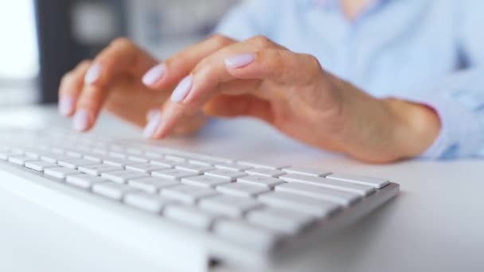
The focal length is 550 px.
Operator: the depth at the keyboard key at pixel (329, 184)?
A) 11.8 cm
B) 20.5 cm
C) 6.8 cm
D) 35.7 cm
Robot: B)
